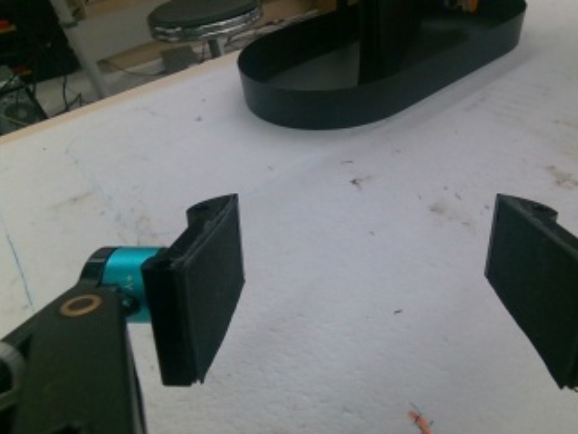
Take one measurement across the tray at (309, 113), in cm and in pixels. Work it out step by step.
True size ≈ 20.5 cm
Opposite edges: (239, 65), (483, 65)
Apparent size = 483 − 239 = 244 px
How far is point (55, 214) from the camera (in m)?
0.24
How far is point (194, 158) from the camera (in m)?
0.27
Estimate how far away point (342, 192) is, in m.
0.23
